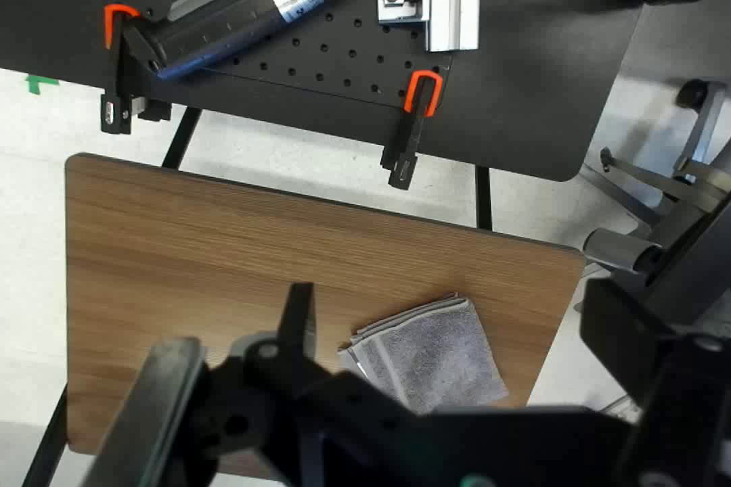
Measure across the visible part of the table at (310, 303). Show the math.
Real span ≈ 65.3 cm
Edge pixels: (66, 303), (568, 303)
Apparent span = 568 - 66 = 502 px
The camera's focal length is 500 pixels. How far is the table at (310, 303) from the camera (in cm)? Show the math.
Distance from the camera = focal length · real span / apparent span = 500 · 65.3 / 502 = 65.0 cm
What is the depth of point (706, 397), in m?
0.091
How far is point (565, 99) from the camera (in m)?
0.532
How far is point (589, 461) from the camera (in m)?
0.083
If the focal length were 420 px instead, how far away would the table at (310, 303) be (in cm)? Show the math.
Distance from the camera = focal length · real span / apparent span = 420 · 65.3 / 502 = 54.6 cm
